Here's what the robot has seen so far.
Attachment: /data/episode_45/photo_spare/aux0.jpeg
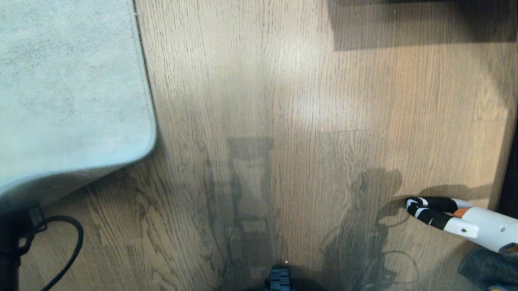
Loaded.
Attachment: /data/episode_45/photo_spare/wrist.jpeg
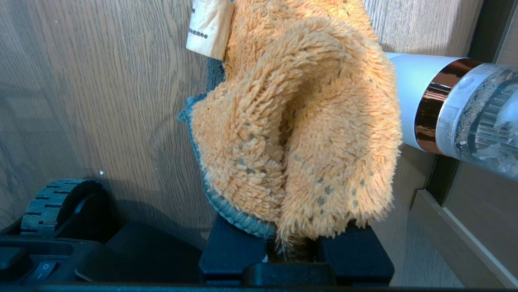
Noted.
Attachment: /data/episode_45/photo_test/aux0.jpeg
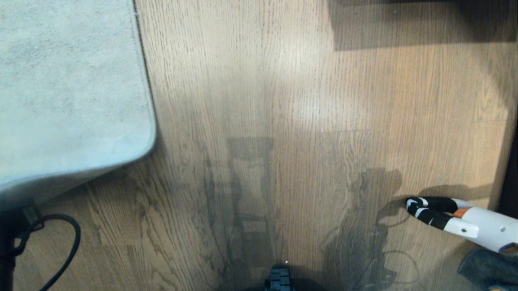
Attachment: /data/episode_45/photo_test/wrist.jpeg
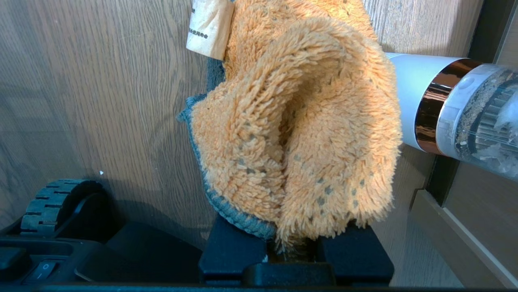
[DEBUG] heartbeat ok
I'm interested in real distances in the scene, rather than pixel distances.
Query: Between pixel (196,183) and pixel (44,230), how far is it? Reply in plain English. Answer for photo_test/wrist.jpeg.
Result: Roughly 22.5 centimetres in a straight line.
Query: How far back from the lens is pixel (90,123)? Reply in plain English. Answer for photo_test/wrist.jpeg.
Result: 42.9 centimetres from the camera.
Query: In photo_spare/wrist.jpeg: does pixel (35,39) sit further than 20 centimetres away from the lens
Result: yep
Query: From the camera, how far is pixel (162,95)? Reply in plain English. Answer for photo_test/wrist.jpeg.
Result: Roughly 40.3 centimetres from the viewpoint.
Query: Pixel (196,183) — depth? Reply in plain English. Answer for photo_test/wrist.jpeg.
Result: Roughly 47.0 centimetres from the viewpoint.
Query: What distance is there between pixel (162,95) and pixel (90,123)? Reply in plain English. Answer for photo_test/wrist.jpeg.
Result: Roughly 14.0 centimetres.
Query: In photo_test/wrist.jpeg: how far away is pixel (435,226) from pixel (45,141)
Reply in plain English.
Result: They're about 67.4 centimetres apart.
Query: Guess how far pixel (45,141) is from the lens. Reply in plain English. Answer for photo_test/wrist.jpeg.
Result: Around 44.5 centimetres.
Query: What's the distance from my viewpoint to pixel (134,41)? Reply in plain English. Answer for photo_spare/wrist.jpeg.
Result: Somewhere near 37.1 centimetres.
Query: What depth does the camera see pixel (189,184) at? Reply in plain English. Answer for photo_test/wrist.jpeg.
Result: Depth: 47.2 centimetres.
